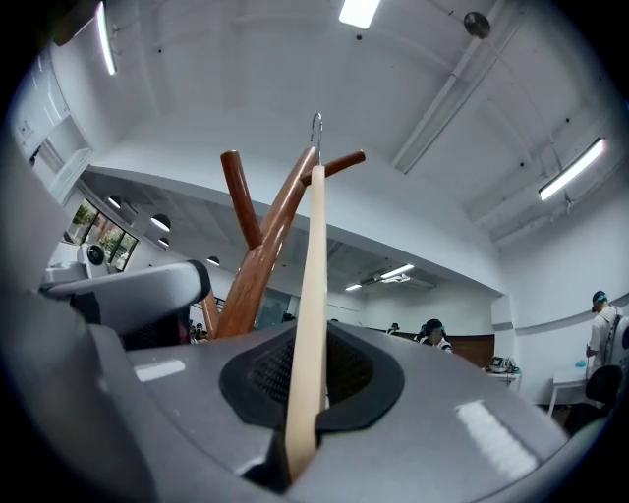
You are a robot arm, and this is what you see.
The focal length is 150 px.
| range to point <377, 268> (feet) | 15.4 |
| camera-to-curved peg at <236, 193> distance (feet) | 0.4 |
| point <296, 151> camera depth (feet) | 4.7 |
